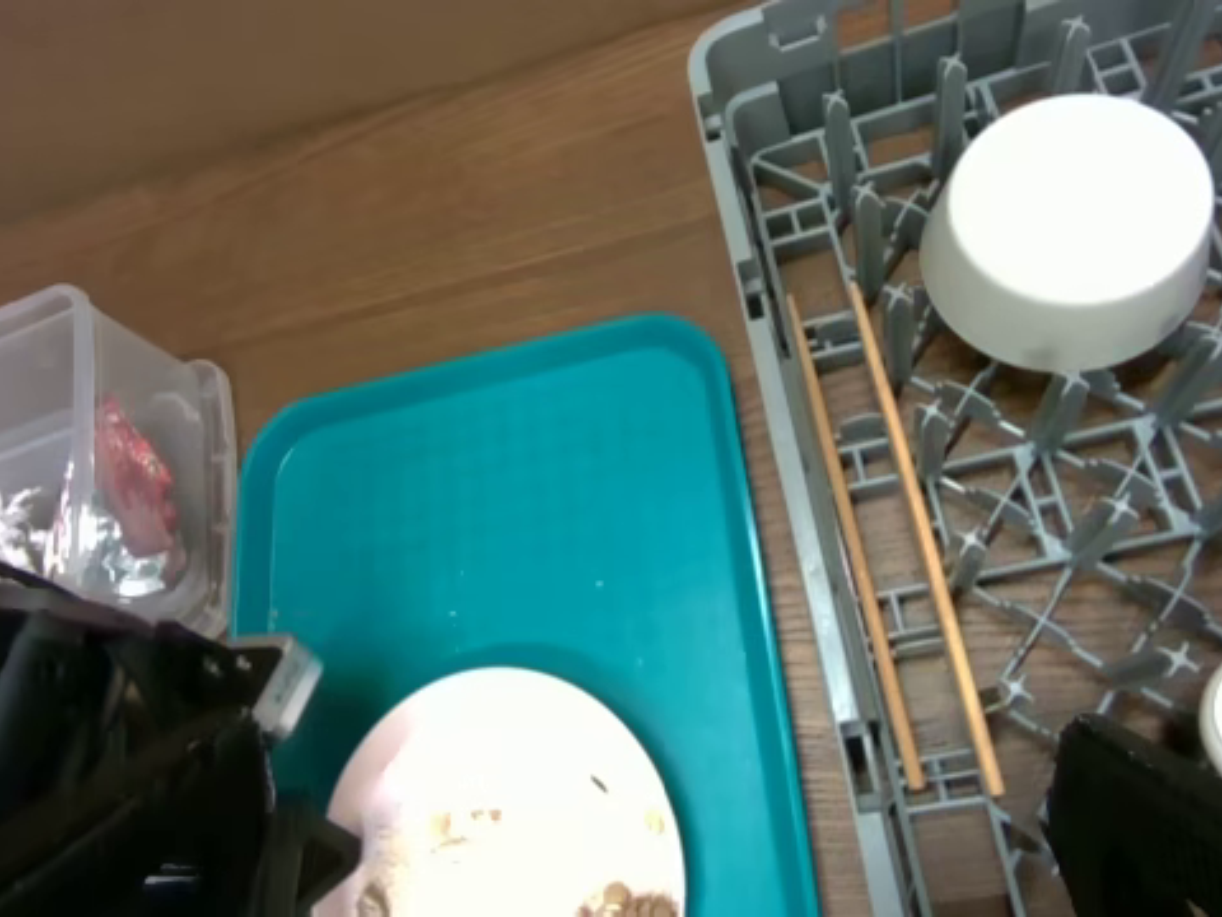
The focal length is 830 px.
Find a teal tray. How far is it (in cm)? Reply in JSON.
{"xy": [497, 520], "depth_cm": 45.7}
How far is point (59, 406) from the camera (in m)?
0.55
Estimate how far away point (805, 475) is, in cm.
32.0
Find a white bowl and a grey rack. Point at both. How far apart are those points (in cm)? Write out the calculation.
White bowl: at (1062, 245), depth ≈ 32.5 cm
Grey rack: at (1210, 495), depth ≈ 35.6 cm
Offset across the image ≈ 12.8 cm
Depth offset = 35.6 - 32.5 = 3.1 cm
Total distance = sqrt(offset across the image^2 + depth offset^2) = sqrt(12.8^2 + 3.1^2) = 13.2 cm
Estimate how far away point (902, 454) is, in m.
0.38
